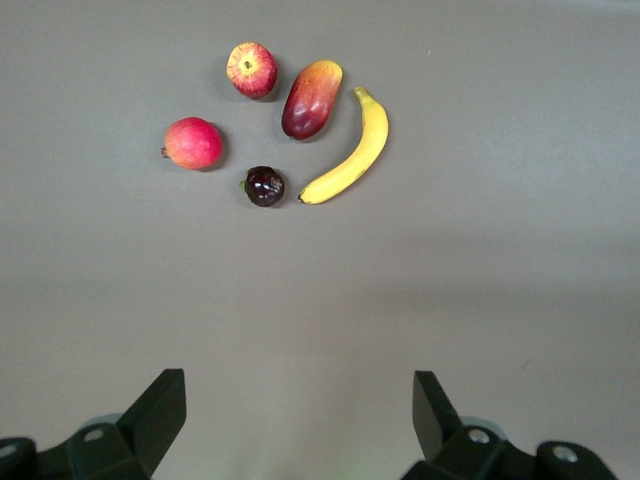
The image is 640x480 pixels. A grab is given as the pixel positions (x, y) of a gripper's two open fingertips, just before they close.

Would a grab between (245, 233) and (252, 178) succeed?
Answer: No

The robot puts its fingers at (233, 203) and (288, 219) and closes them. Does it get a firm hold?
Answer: No

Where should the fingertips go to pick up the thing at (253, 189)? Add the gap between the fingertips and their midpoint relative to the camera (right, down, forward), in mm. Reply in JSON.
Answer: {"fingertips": [[265, 161], [267, 212]], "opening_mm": 78, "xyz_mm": [-87, -88, 594]}

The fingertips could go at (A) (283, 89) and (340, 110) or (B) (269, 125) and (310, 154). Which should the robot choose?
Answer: A

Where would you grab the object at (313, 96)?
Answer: [[284, 92], [338, 112]]

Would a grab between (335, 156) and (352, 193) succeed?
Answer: Yes

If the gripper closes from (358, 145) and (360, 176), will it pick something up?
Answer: No

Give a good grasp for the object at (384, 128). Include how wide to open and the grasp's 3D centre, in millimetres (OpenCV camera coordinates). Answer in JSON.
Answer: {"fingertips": [[342, 152], [375, 169]], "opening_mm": 57, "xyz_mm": [55, -128, 596]}

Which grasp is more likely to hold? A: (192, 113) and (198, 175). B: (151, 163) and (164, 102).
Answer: A

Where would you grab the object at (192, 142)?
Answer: [[187, 174], [202, 114]]

